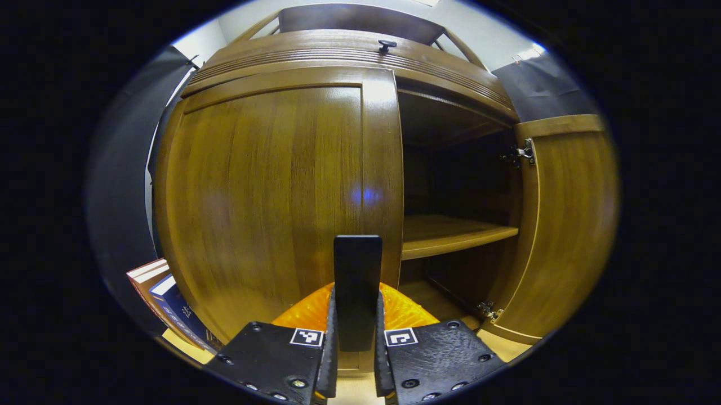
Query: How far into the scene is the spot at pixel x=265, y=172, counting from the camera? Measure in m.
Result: 0.132
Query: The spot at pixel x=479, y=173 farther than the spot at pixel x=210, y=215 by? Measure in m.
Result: 0.194
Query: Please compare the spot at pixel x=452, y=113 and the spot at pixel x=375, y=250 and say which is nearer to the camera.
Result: spot at pixel x=375, y=250
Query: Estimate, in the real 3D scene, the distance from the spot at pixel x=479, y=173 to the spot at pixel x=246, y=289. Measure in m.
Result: 0.448
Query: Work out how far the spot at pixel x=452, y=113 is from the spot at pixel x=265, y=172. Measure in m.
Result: 0.266
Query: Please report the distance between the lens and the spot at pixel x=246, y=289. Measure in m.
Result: 0.135
